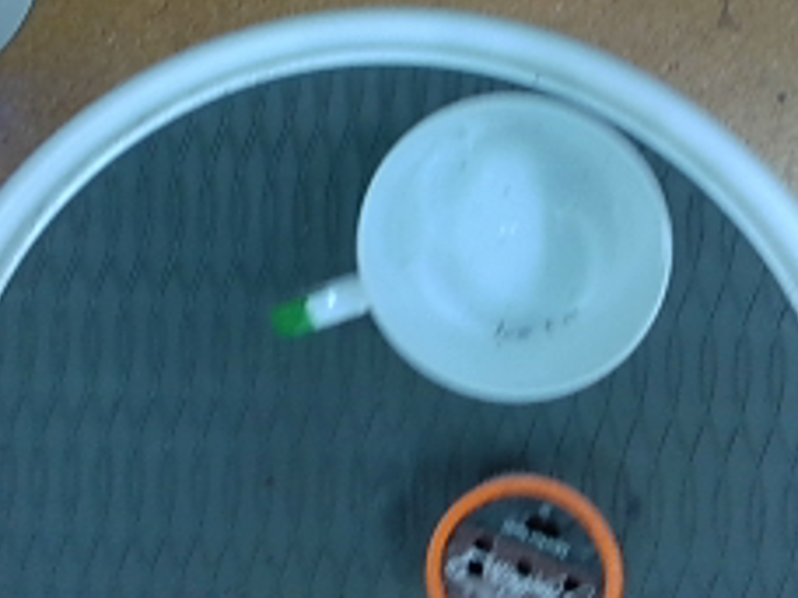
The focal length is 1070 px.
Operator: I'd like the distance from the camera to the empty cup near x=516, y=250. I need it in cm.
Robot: The depth is 31.7 cm.
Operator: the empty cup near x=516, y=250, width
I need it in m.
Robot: The empty cup near x=516, y=250: about 0.072 m.
